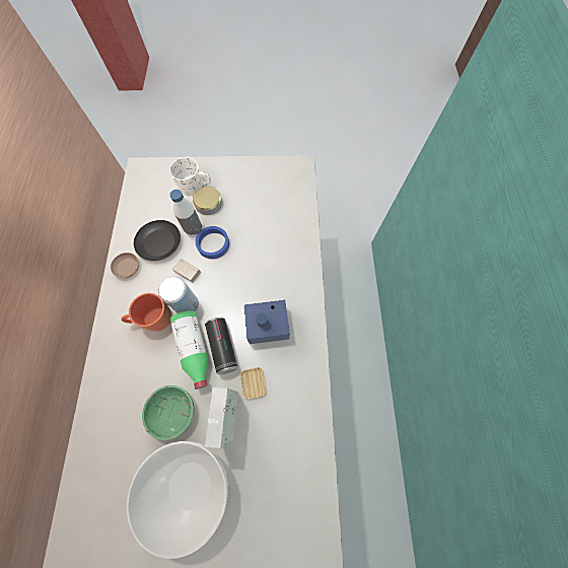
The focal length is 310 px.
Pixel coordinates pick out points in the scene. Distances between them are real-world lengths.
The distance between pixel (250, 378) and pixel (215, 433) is 193 millimeters.
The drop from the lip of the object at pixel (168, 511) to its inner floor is 87 millimeters.
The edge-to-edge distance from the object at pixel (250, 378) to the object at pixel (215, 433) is 12 millimeters.
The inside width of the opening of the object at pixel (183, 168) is 80 millimeters.
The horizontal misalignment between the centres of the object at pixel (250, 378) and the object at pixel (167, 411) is 200 millimeters.
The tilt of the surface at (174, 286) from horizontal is 0°.
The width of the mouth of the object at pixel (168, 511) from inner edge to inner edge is 184 millimeters.
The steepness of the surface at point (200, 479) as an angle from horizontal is 0°.
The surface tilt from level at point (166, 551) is 84°.
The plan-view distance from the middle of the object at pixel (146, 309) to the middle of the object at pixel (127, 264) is 180 millimeters.
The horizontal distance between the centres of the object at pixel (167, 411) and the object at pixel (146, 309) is 242 millimeters.
